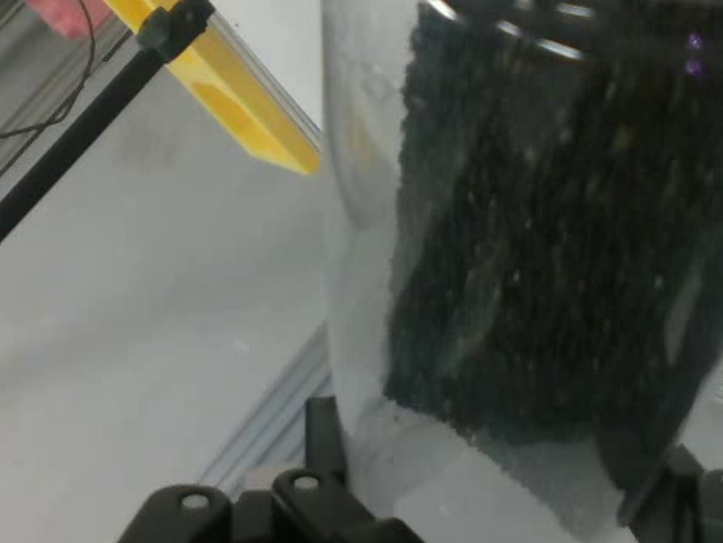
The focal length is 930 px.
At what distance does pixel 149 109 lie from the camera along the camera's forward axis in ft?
5.46

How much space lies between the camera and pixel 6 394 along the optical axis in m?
1.33

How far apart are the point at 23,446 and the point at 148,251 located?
1.092 ft

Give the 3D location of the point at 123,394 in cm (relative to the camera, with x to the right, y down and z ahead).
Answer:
(-31.1, 16.2, 120.9)

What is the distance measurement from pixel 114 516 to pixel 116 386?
0.20 meters

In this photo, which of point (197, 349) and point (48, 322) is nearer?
point (197, 349)

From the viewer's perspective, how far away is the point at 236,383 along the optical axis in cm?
111.8

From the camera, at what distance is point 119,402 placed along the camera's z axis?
3.948ft

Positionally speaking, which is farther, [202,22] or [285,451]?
[285,451]

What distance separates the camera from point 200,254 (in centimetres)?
132.0

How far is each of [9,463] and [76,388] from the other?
0.13 metres

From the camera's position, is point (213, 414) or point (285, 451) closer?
point (285, 451)

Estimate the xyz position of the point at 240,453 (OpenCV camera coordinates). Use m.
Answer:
(-0.123, 0.185, 0.945)

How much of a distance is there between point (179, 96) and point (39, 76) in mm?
896

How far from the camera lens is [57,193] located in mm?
1644

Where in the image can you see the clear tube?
(365,179)

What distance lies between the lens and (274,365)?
110.2cm

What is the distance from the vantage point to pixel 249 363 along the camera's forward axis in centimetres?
112.7
